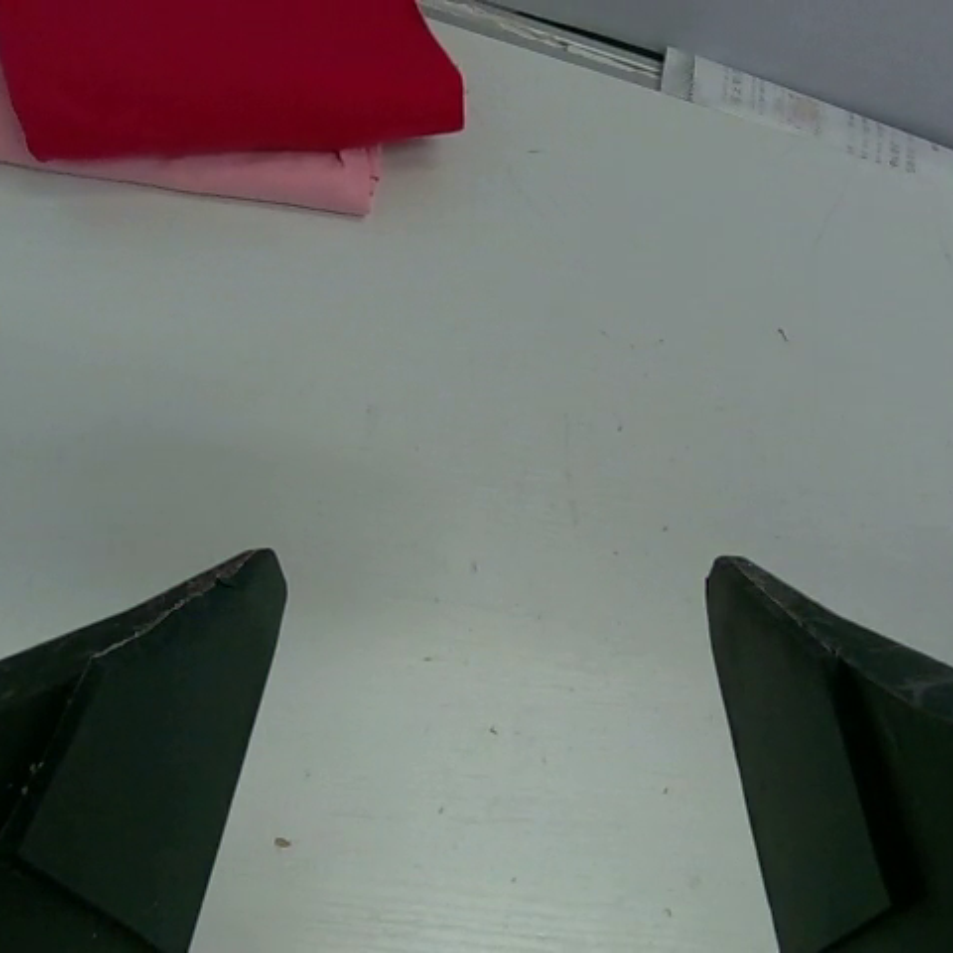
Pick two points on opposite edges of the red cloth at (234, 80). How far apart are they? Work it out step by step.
Actual size ≈ 22.0 cm
Endpoints: (6, 80), (461, 80)
Size in pixels = 461 − 6 = 455 px
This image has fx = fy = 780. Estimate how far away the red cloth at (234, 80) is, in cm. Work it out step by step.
Distance = focal length × actual size ÷ size in pixels = 780 × 22.0 ÷ 455 = 37.7 cm
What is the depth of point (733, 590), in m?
0.132
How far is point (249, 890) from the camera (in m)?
0.332
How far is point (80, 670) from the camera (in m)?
0.089
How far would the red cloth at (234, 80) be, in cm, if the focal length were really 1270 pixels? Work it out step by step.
Distance = focal length × actual size ÷ size in pixels = 1270 × 22.0 ÷ 455 = 61.4 cm
